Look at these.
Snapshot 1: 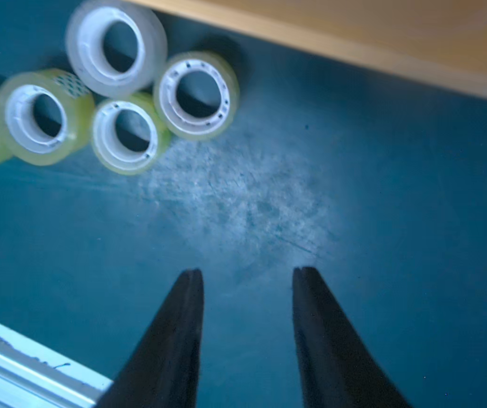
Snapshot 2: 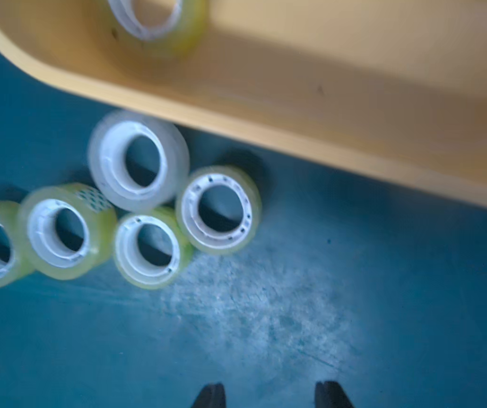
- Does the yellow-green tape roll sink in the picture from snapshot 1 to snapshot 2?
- yes
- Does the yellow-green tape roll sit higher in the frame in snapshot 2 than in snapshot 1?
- no
